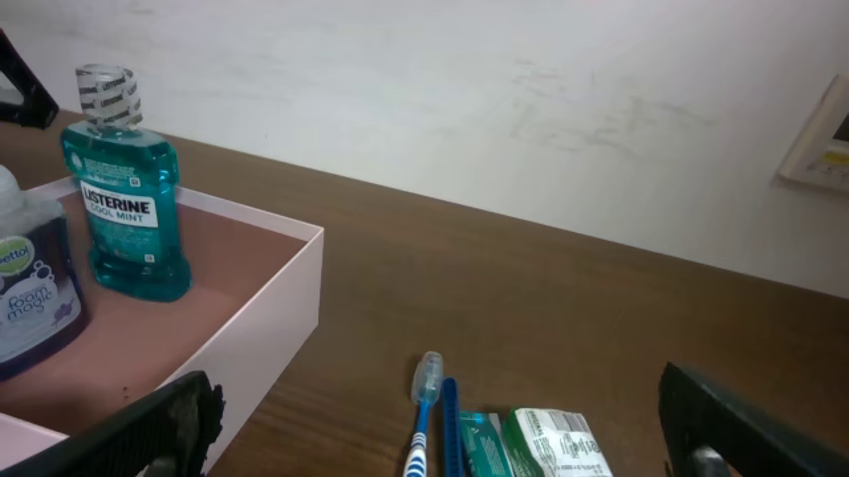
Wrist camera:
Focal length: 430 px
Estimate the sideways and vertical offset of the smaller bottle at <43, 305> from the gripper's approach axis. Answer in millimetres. 240mm to the left / 80mm down
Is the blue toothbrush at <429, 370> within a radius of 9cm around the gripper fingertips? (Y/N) N
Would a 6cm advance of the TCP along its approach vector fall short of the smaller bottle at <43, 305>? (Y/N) Y
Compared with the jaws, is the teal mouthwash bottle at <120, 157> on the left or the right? left
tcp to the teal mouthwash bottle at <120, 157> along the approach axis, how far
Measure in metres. ~0.21m
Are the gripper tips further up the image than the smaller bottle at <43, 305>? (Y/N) N
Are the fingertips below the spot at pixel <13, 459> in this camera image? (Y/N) N
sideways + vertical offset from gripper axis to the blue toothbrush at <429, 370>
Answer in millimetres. 5mm to the right / 146mm down
